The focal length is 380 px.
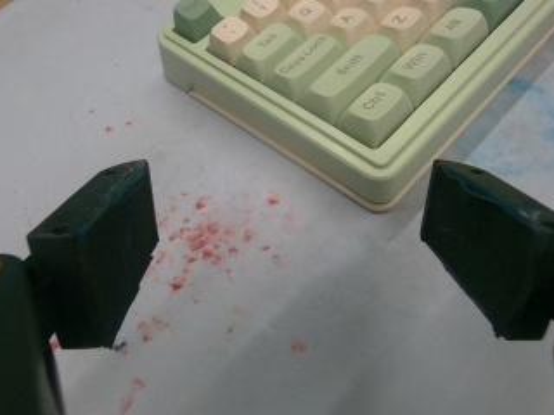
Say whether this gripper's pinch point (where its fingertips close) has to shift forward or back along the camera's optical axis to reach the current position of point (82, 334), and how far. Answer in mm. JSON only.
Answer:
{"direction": "back", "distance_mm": 34}

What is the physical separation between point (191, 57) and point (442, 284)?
5.57 inches

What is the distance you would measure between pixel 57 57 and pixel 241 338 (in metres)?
0.239

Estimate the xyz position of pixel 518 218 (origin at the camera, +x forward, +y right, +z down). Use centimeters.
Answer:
(7.4, 4.7, 0.2)

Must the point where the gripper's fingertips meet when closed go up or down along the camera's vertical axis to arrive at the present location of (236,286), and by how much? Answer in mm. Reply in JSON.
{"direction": "down", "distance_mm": 33}

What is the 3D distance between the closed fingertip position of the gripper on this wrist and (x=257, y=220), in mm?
46

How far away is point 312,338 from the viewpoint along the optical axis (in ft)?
0.404

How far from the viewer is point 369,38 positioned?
0.146 m

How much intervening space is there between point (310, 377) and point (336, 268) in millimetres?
37

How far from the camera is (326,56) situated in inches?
5.80

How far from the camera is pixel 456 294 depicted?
12.0 cm

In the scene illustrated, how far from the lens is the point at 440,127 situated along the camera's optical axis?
0.131 meters

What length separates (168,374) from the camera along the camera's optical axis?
0.127 metres

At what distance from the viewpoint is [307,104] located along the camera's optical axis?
0.142 m

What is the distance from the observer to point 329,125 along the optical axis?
13.6cm

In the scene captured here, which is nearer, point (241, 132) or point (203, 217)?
point (203, 217)

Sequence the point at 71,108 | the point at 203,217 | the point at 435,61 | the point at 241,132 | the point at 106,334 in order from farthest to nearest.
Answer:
the point at 71,108 → the point at 241,132 → the point at 203,217 → the point at 435,61 → the point at 106,334

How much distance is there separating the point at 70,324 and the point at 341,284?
85mm

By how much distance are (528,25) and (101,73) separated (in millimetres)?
225

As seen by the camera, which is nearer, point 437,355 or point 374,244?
point 437,355

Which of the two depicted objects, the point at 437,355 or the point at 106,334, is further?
the point at 437,355

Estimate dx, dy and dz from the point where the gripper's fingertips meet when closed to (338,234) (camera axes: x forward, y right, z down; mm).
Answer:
(32, 20, 14)

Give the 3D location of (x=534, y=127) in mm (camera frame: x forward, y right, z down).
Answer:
(144, 98, -31)

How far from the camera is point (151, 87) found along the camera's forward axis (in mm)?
213

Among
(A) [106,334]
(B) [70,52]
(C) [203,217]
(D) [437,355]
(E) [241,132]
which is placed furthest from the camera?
(B) [70,52]

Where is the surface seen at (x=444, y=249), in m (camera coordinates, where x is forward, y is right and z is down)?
(0.095, 0.042, 0.011)

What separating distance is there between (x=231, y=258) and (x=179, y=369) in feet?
0.140
